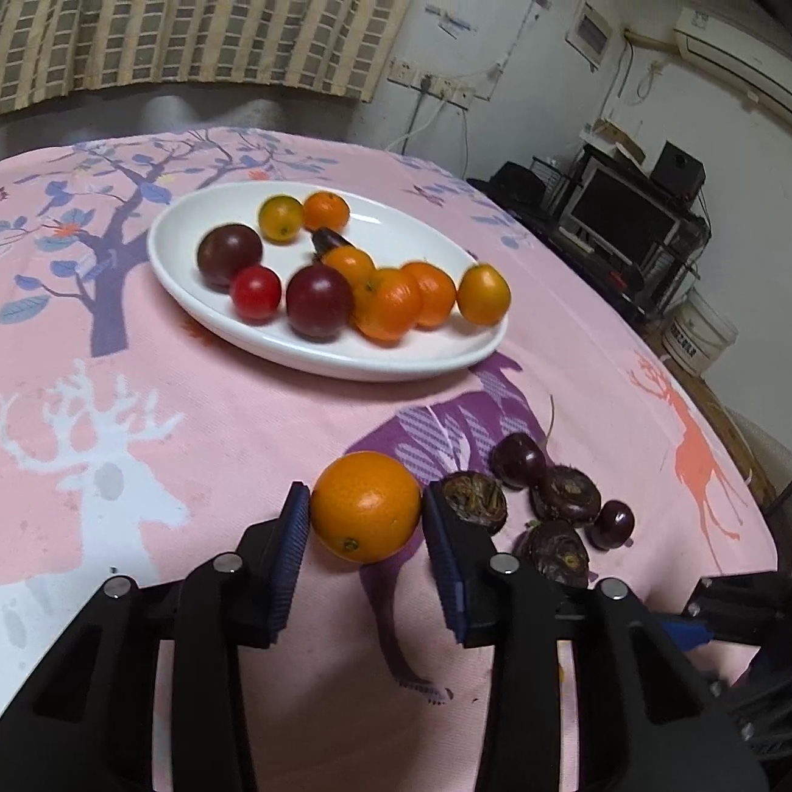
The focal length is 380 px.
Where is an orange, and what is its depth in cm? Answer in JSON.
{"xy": [366, 506], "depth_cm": 10.9}
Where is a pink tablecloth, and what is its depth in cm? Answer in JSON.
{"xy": [249, 427], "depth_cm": 16.4}
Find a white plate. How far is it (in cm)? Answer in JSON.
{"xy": [223, 317], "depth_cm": 15.3}
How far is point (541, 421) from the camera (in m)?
0.230
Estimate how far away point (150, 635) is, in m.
0.064
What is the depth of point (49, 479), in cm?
11.4
